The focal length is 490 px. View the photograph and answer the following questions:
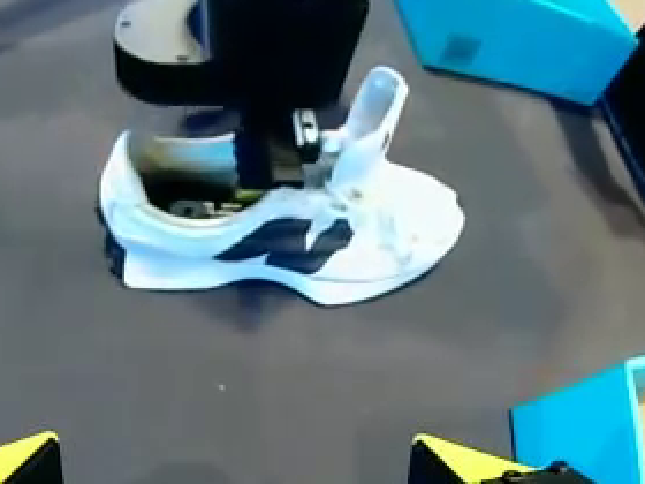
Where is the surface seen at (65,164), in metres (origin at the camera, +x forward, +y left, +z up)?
(0.394, 0.231, 0.074)

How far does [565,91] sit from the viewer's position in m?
0.615

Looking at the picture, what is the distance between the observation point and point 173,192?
354mm

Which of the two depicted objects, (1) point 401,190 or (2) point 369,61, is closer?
(1) point 401,190

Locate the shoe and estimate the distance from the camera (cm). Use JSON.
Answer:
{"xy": [390, 227], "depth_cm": 36.6}

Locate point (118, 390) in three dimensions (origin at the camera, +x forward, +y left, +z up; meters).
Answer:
(0.316, 0.145, -0.108)

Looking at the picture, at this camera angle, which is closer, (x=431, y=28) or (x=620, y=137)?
(x=431, y=28)

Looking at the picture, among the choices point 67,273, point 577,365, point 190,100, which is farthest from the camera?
point 577,365

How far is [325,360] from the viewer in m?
0.366

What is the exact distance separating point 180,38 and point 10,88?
0.346 meters

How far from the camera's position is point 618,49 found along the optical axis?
1.779ft

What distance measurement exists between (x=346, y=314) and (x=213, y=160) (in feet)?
0.527

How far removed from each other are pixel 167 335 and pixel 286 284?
3.99 inches

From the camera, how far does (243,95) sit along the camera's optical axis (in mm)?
223

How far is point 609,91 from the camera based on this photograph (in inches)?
25.89

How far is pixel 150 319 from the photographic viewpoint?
0.348m

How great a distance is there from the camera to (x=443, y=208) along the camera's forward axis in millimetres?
393

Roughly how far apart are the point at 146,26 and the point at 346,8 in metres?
0.097
